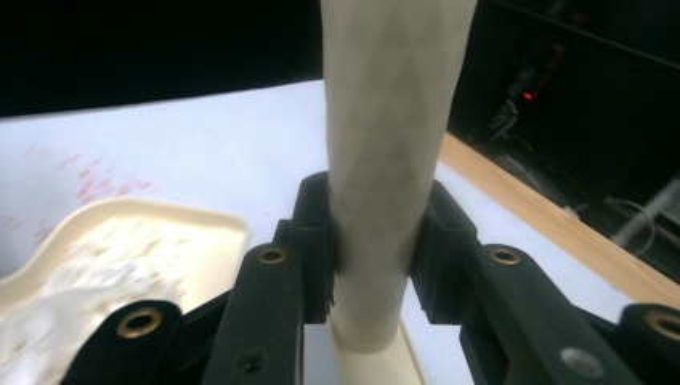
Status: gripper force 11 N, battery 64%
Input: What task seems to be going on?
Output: Sweeping
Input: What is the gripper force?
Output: The gripper force is 11 N.
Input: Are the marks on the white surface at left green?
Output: Red
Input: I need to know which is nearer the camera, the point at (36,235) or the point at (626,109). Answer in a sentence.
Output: I'd say the point at (36,235).
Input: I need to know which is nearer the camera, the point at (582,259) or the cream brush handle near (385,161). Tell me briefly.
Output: Looks like the cream brush handle near (385,161).
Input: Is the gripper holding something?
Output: Yes, a pale handle
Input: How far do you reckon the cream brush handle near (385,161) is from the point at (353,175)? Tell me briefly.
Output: Roughly 8 mm.
